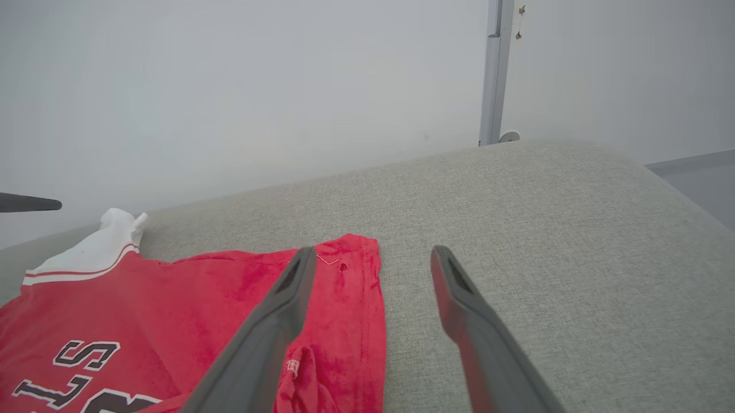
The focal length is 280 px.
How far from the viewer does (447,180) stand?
341mm

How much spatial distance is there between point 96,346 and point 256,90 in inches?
15.82

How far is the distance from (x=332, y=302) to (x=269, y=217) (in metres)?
0.161

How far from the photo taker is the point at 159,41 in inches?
16.36

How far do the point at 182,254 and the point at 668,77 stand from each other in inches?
37.79

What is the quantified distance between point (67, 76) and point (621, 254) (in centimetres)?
74.7

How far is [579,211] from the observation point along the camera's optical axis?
26.9 cm

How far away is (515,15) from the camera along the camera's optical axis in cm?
47.9

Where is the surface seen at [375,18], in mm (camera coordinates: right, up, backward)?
(14, 286, -436)

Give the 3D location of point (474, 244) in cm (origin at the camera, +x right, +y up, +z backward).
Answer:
(9.8, -3.8, -25.7)

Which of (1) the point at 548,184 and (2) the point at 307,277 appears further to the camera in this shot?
(1) the point at 548,184

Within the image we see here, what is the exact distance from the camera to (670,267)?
0.692 ft

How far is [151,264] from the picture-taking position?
29.4 centimetres

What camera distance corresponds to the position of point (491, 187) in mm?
317

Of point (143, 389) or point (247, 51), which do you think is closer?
point (143, 389)

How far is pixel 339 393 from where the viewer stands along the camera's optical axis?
0.178 m

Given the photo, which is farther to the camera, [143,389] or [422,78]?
[422,78]
